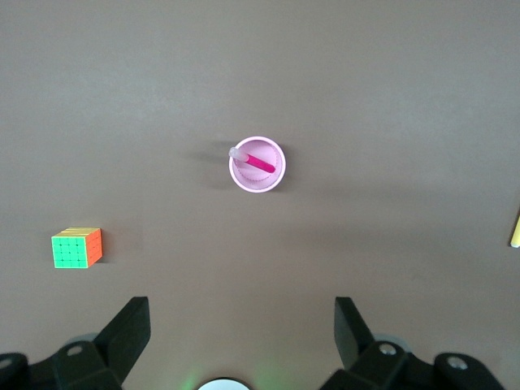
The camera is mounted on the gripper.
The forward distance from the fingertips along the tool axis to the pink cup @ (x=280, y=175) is 36.8 centimetres.
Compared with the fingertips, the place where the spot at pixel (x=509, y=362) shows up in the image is lower.
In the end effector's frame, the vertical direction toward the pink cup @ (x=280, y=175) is up.
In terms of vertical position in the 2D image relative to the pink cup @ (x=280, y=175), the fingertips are further down.
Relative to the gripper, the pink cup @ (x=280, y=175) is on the right.
